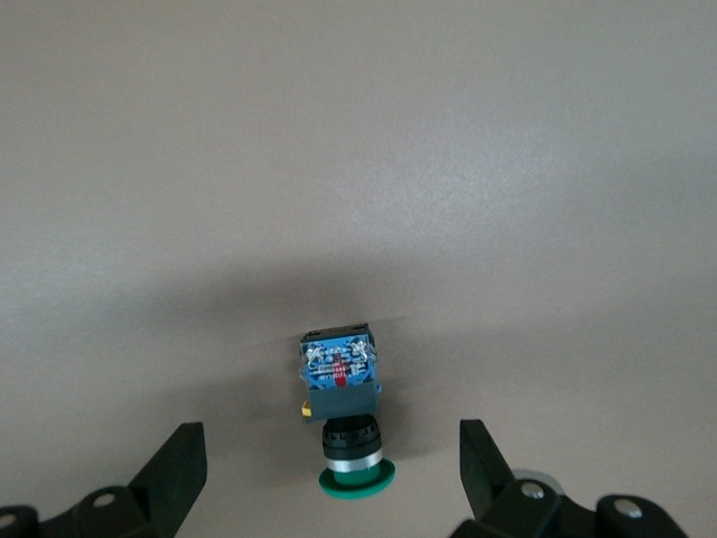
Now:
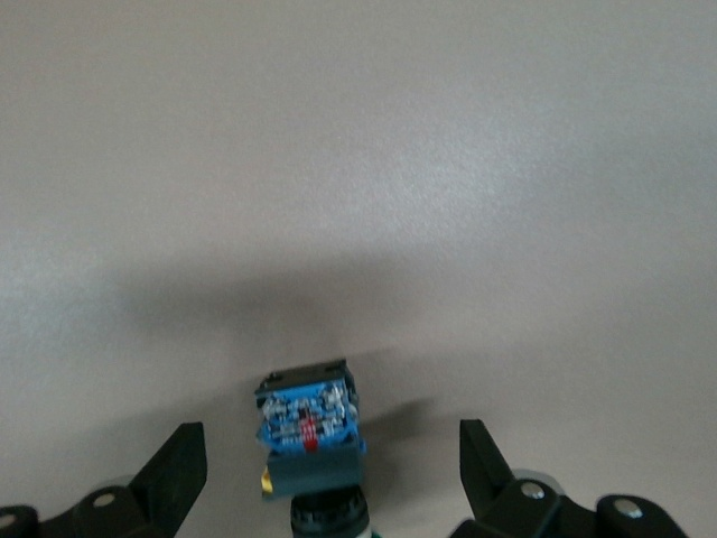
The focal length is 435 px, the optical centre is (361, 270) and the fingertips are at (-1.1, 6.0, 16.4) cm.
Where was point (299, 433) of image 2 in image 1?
[332, 372]
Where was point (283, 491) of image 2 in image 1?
[319, 416]
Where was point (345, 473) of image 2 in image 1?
[365, 404]
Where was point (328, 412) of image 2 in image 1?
[354, 357]
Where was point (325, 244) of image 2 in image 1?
[354, 234]
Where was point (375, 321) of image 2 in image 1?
[392, 294]
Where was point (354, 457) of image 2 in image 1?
[372, 393]
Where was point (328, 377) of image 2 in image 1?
[355, 332]
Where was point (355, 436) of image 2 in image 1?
[374, 378]
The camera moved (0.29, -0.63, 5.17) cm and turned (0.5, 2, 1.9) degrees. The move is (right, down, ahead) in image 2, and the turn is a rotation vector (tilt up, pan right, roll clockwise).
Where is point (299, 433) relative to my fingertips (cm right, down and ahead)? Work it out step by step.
Same point in image 1: (332, 372)
Lens distortion: small
Corrected for the turn = (332, 372) rotated by (-0.5, -2, -1.9) degrees = (320, 377)
Shift in y = 377 - 433 = -56 px
Pixels from centre = 377 - 270 = 107 px
Depth = (focal length * move down - pixels from centre * move ahead) / shift = (435 * (-0.63) - 107 * 5.17) / (-56) = (-274.05 - 553.19) / (-56) = -827.24 / (-56) = 14.8 cm
Right of the camera = (x - centre x) * depth / focal length = (299 - 361) * 14.8 / 435 = -2.1 cm
Down from the camera = (y - centre y) * depth / focal length = (433 - 270) * 14.8 / 435 = 5.5 cm
Offset = (right, down, depth) - fingertips = (-2.1, 5.5, 14.8) - (-1.1, 6.0, 16.4) = (-1.0, -0.5, -1.6) cm
Between the fingers? yes
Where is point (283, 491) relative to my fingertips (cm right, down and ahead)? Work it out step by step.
Same point in image 1: (319, 416)
Lens distortion: small
Corrected for the turn = (319, 416) rotated by (-0.5, -2, -1.9) degrees = (308, 422)
Shift in y = 422 - 491 = -69 px
Pixels from centre = 422 - 270 = 152 px
Depth = (focal length * move down - pixels from centre * move ahead) / shift = (435 * (-0.63) - 152 * 5.17) / (-69) = (-274.05 - 785.84) / (-69) = -1059.89 / (-69) = 15.4 cm
Right of the camera = (x - centre x) * depth / focal length = (283 - 361) * 15.4 / 435 = -2.8 cm
Down from the camera = (y - centre y) * depth / focal length = (491 - 270) * 15.4 / 435 = 7.8 cm
Offset = (right, down, depth) - fingertips = (-2.8, 7.8, 15.4) - (-1.1, 6.0, 16.4) = (-1.7, 1.8, -1.0) cm
Between the fingers? maybe
